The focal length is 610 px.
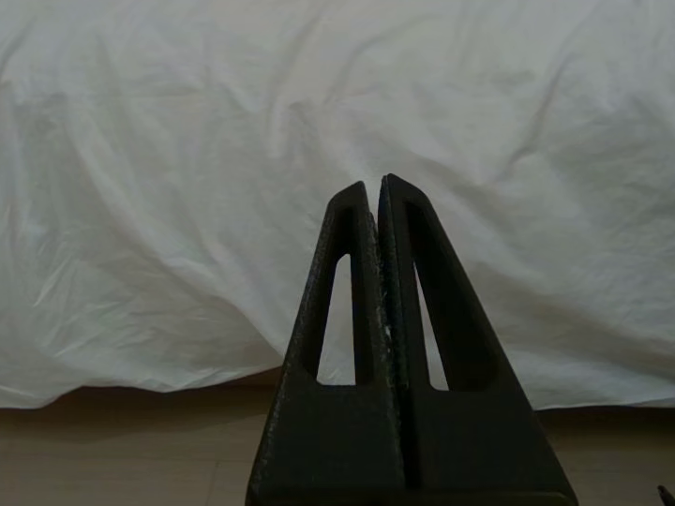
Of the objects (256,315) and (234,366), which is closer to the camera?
(256,315)

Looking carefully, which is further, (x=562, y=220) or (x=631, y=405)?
(x=631, y=405)

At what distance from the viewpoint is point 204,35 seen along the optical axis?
57.7 cm

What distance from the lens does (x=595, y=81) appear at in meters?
0.528

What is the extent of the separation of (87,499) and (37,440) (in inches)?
5.64

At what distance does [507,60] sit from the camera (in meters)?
0.545

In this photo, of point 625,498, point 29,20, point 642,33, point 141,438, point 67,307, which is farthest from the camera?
point 141,438

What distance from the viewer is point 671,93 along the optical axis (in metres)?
0.519

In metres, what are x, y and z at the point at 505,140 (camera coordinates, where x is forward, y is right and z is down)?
(0.541, 0.148, -0.100)

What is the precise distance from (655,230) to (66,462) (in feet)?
2.702

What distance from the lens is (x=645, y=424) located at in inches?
33.59

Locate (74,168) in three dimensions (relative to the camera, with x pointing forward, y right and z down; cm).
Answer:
(59.8, -26.1, -8.4)

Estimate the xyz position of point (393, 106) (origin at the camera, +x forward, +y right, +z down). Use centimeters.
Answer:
(55.3, 5.0, -13.3)

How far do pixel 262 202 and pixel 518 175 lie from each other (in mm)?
235

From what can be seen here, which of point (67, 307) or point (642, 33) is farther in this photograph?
point (67, 307)

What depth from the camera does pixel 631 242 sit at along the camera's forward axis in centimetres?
56.5

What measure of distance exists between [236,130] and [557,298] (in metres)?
0.339

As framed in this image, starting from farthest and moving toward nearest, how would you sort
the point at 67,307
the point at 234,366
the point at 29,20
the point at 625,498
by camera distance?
the point at 625,498
the point at 234,366
the point at 67,307
the point at 29,20

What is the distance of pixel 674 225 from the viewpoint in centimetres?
55.4

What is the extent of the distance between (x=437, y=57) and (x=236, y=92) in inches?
7.37

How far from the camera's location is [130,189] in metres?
0.587

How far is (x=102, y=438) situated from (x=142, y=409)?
69mm

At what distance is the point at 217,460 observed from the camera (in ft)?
2.846
